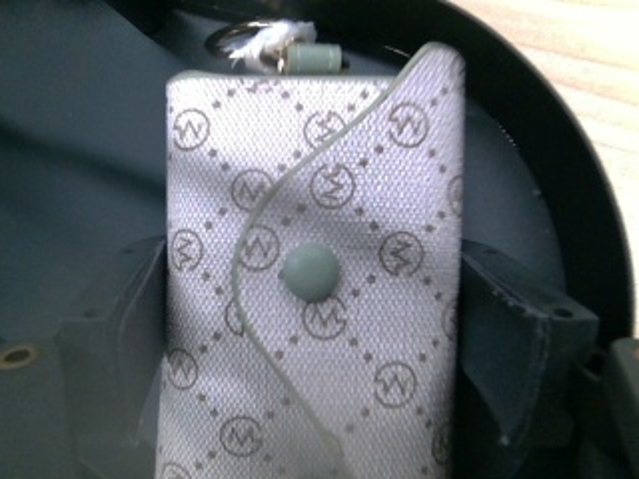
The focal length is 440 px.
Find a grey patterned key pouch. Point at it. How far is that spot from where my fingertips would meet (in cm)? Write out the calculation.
Where the fingertips would meet: at (299, 264), depth ≈ 11.2 cm
Grey patterned key pouch: at (316, 158), depth ≈ 7.0 cm
Forward = object depth - fingertip depth = 7.0 - 11.2 = -4.2 cm
Right of the fingertips ≈ -0.1 cm
Down from the fingertips ≈ -2.0 cm
Straight-line distance = √(forward² + right² + down²) = √((-4.2)² + (-0.1)² + (-2.0)²) = 4.7 cm
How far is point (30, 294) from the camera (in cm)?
15.0
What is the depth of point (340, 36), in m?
0.116
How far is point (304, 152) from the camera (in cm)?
7.2
